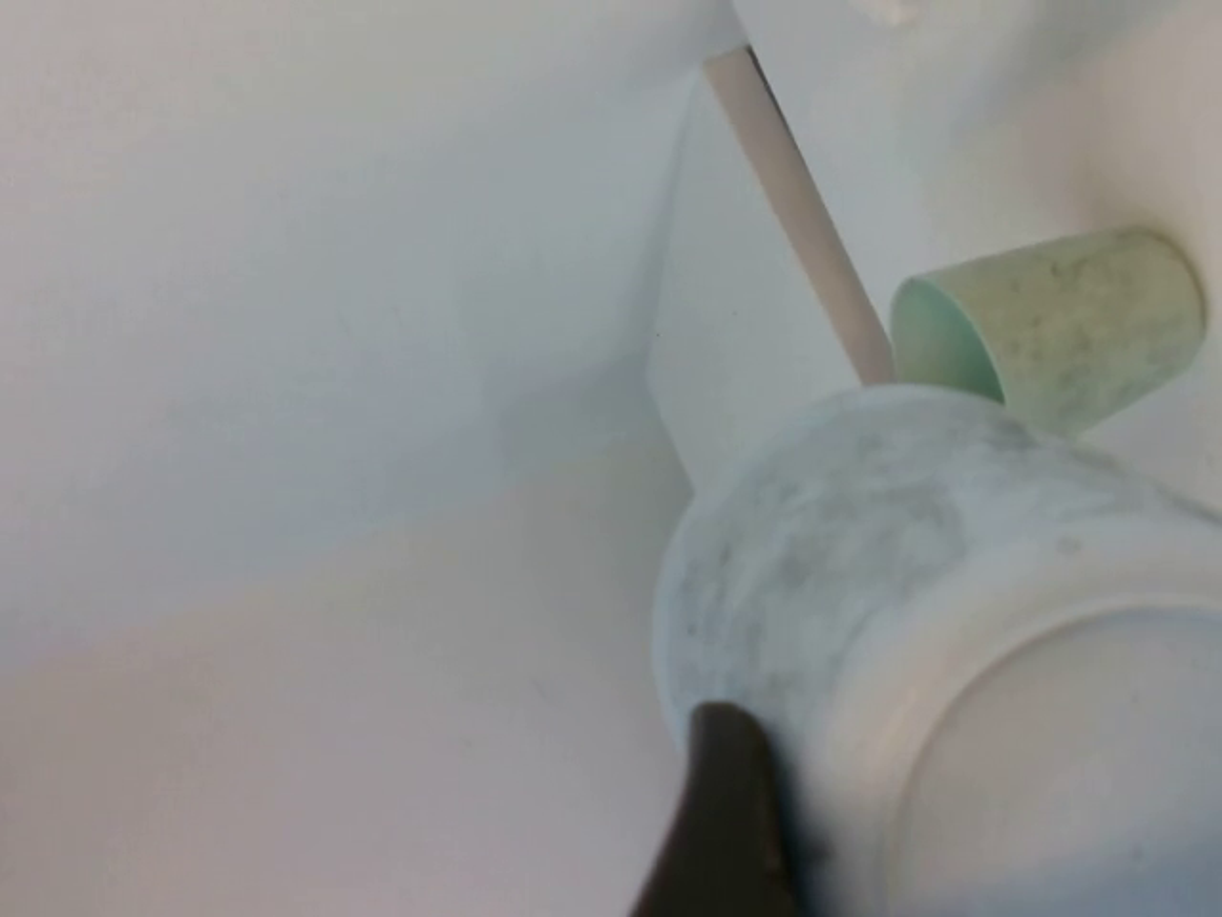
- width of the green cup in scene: 57 millimeters
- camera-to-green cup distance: 331 millimeters
